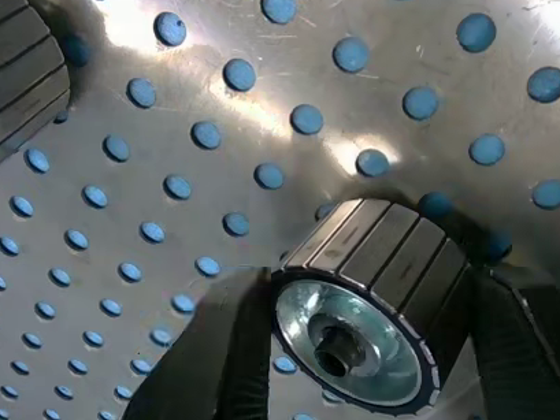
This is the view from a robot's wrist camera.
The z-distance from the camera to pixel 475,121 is 4 inches.
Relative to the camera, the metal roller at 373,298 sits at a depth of 4 inches.
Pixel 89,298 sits 6 inches from the camera.
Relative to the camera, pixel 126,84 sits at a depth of 4 inches.
